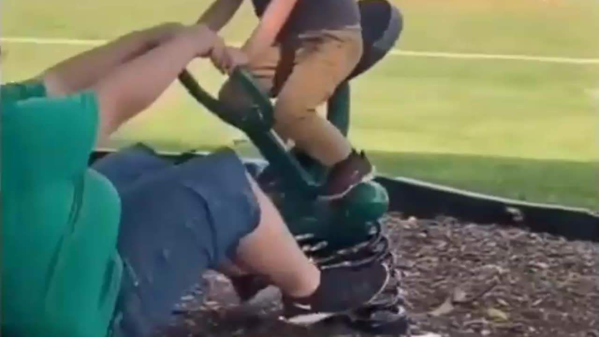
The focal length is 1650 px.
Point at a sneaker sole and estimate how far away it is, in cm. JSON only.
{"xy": [327, 315], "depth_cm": 395.9}
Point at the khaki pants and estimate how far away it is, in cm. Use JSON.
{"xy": [304, 88], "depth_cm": 415.6}
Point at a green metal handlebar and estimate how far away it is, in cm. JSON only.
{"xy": [255, 127], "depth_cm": 410.4}
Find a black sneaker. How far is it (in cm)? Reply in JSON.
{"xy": [337, 294], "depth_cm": 393.2}
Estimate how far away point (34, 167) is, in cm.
301.4
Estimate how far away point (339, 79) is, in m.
4.226
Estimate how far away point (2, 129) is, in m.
2.971
